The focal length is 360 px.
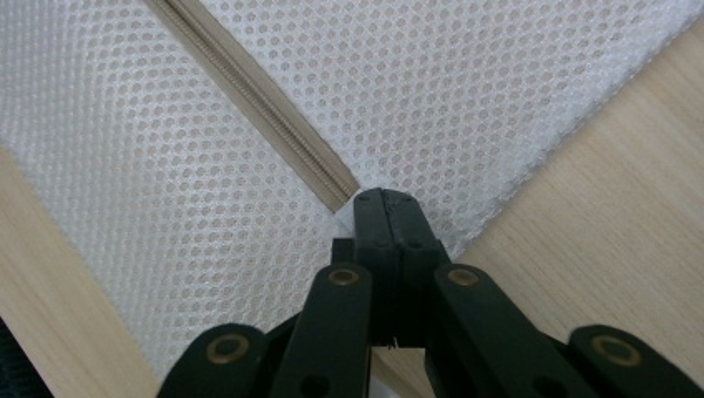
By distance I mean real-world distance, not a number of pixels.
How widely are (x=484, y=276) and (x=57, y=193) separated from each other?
146 millimetres

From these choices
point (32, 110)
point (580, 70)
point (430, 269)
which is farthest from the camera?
point (32, 110)

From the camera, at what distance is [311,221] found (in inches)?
4.55

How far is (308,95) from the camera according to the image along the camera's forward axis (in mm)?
119

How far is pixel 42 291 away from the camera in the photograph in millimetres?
128

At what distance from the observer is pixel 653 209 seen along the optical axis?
10.5cm

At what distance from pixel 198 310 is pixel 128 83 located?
0.083 m

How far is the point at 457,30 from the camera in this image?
4.46 inches

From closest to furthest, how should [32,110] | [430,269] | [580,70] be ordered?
[430,269], [580,70], [32,110]

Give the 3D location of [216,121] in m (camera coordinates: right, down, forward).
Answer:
(-0.046, -0.026, 0.122)

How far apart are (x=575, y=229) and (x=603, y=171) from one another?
19 millimetres

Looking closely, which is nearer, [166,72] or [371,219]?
[371,219]

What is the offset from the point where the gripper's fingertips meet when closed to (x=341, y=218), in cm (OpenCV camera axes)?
(-1.2, 0.0, 0.1)

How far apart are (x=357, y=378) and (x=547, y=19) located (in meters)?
0.117

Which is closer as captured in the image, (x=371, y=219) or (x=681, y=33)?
(x=371, y=219)

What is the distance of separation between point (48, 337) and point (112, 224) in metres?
0.046

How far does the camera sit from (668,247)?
0.104 meters

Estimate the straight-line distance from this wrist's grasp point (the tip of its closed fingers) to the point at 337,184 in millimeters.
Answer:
17

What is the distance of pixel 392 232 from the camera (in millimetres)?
79

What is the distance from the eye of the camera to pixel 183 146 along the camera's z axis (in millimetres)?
123

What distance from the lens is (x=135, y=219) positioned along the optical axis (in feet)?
0.405

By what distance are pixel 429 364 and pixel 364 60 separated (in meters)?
0.090

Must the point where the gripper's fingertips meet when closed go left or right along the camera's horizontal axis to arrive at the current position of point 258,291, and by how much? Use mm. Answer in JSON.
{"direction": "left", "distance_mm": 39}

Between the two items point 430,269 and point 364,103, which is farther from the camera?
point 364,103

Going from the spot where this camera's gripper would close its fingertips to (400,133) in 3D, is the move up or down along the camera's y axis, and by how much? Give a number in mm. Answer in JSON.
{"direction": "up", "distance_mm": 27}

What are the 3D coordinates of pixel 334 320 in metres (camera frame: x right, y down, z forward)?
(-0.003, 0.019, 0.057)

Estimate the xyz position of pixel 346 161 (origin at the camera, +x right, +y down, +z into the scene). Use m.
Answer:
(-0.002, -0.012, 0.115)
